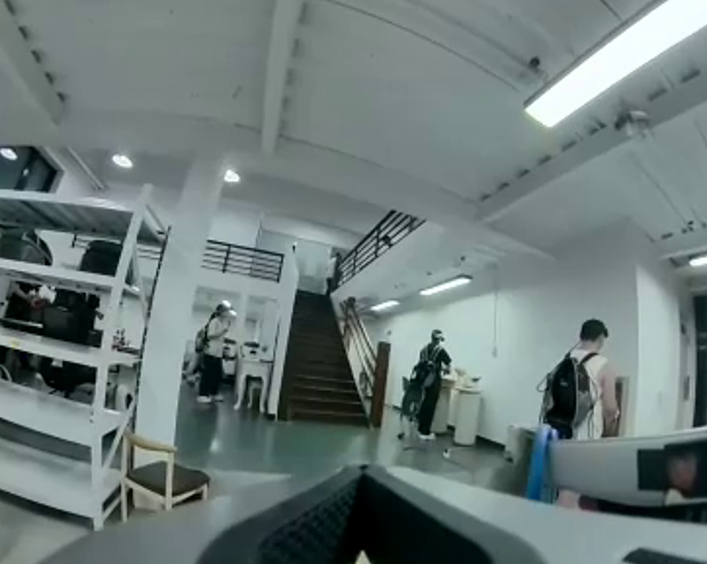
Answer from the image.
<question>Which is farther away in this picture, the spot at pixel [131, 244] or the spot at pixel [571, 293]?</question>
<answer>spot at pixel [571, 293]</answer>
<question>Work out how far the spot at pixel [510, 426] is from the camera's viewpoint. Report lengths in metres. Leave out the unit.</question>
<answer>2.72</answer>
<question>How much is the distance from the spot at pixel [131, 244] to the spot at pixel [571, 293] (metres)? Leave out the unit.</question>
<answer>3.77</answer>
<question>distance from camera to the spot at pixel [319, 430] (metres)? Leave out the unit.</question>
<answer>3.15</answer>
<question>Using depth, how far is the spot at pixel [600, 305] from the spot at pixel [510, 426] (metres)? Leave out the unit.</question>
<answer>1.58</answer>
